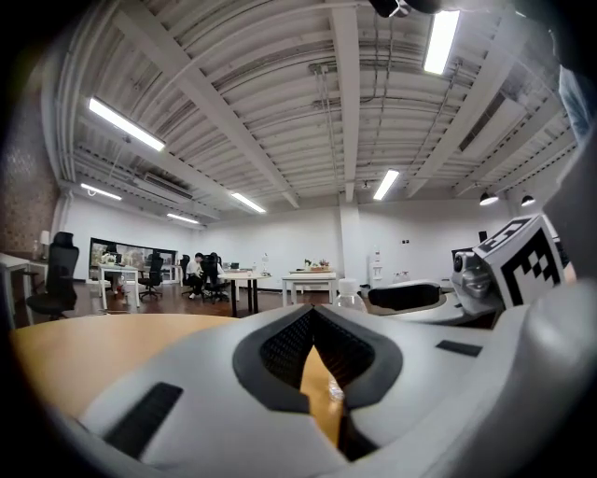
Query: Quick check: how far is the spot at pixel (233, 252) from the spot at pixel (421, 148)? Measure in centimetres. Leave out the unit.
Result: 527
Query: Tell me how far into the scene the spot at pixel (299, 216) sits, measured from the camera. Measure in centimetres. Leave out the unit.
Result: 393
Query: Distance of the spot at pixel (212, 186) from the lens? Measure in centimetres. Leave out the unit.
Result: 272
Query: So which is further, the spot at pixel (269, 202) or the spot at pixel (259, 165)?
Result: spot at pixel (269, 202)
